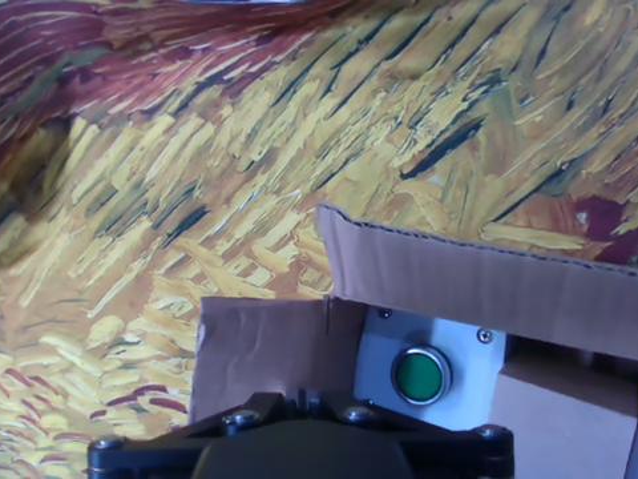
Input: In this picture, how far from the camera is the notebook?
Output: No notebook visible
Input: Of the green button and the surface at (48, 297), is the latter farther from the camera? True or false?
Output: True
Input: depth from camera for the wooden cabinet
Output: Not found
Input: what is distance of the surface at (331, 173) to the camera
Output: Around 0.416 m
